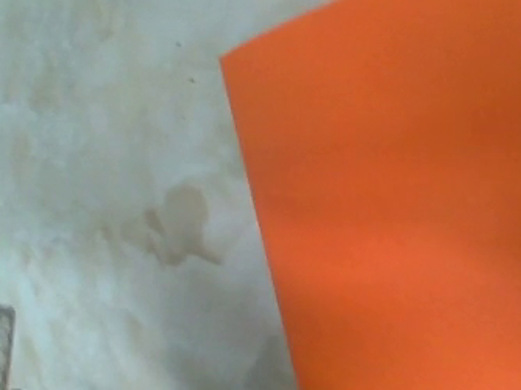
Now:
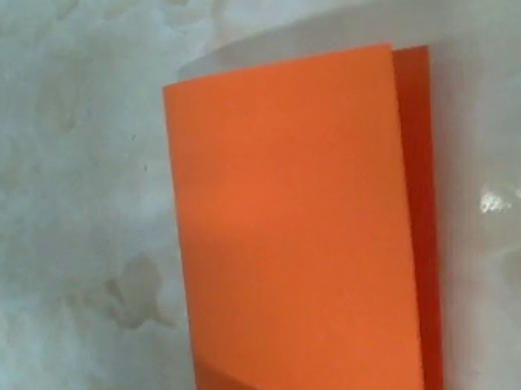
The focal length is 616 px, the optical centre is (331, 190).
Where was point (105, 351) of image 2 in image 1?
[144, 289]
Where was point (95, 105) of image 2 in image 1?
[136, 9]
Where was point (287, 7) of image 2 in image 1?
out of view
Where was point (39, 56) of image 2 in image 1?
out of view
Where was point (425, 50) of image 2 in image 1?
out of view
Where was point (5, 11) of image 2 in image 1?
out of view
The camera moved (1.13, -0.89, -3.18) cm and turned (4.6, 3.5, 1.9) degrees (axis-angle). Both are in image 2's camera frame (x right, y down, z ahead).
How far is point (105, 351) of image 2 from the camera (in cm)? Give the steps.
Same point in image 1: (144, 289)
Lens distortion: small
Corrected for the turn = (144, 289) rotated by (-4.6, -3.5, -1.9) degrees = (103, 350)
Disparity in x = 103 - 105 = -2 px, too small to triangulate
Depth ≈ 24.8 cm
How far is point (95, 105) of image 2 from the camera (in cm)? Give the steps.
Same point in image 1: (136, 9)
Lens distortion: small
Corrected for the turn = (136, 9) rotated by (-4.6, -3.5, -1.9) degrees = (93, 65)
Disparity in y = 65 - 105 = -40 px
Pixels from centre = 65 - 190 = -125 px
Depth = (focal length * move down - pixels from centre * move ahead) / disparity = (616 * (-0.89) - (-125) * (-3.18)) / (-40) = (-548.24 - 397.5) / (-40) = -945.74 / (-40) = 23.6 cm
